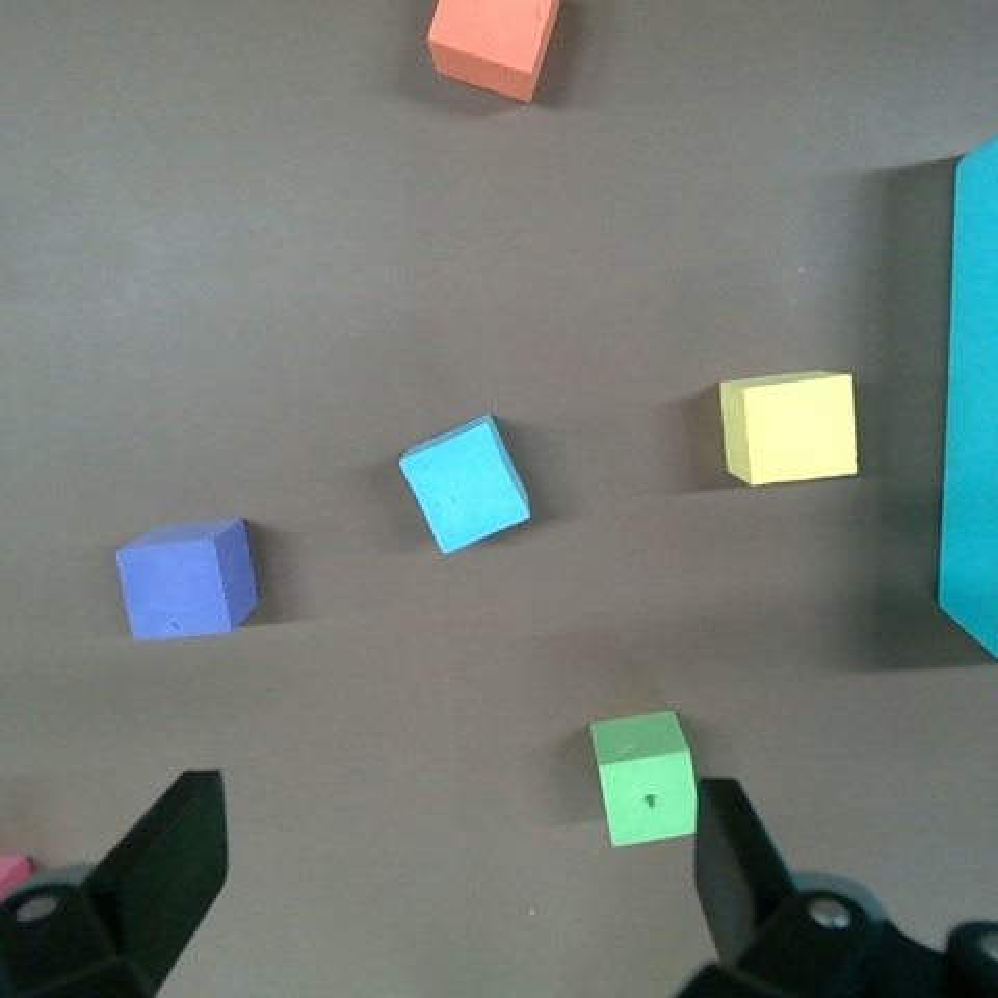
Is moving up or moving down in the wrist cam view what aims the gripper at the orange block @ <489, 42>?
Up.

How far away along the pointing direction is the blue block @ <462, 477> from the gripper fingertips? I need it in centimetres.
Around 31.9 centimeters.

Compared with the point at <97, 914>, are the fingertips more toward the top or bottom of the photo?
Top.

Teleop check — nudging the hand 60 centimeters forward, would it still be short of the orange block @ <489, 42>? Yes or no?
No.

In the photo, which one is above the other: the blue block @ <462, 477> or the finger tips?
The blue block @ <462, 477>.

